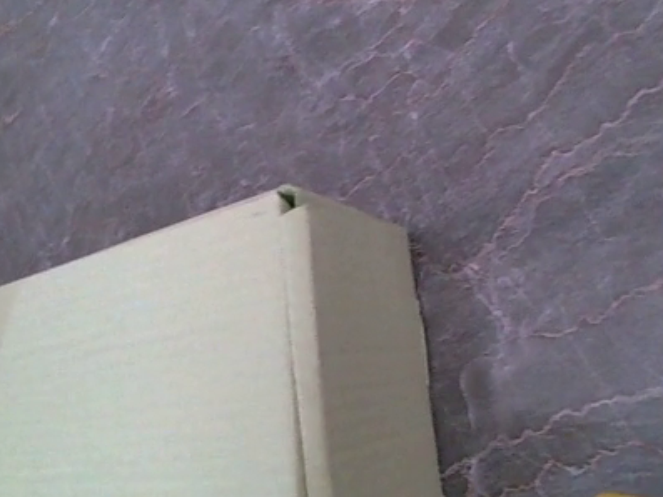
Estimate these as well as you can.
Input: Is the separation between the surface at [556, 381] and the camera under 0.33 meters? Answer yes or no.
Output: Yes.
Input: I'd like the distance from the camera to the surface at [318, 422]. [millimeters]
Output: The depth is 117 millimeters.
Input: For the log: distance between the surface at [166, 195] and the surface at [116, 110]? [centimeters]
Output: ~4.4 centimeters
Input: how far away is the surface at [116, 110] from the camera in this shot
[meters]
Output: Looks like 0.235 meters.
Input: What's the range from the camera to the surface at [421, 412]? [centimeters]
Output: 14.5 centimeters.
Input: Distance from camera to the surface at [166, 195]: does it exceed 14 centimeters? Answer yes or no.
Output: Yes.
